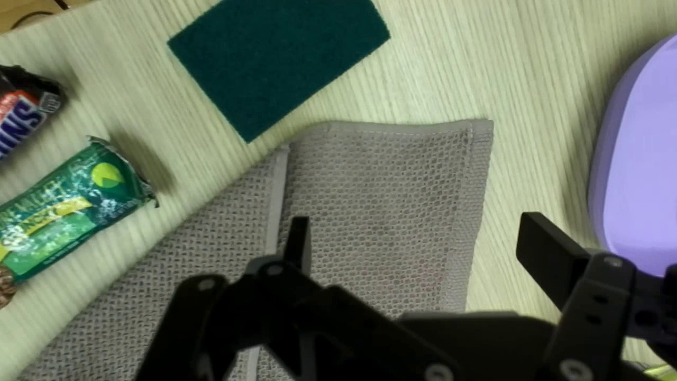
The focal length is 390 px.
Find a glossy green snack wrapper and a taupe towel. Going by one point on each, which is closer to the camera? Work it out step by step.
Glossy green snack wrapper: pixel (74, 207), depth ≈ 21.7 cm
Taupe towel: pixel (380, 201), depth ≈ 26.8 cm
Comparison: 21.7 < 26.8
Closer: glossy green snack wrapper
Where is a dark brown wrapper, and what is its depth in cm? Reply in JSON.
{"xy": [24, 109], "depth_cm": 20.1}
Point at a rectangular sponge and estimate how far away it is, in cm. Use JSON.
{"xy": [280, 58], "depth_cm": 22.2}
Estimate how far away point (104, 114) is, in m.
0.23
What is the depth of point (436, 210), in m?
0.28
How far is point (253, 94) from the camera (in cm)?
22.5
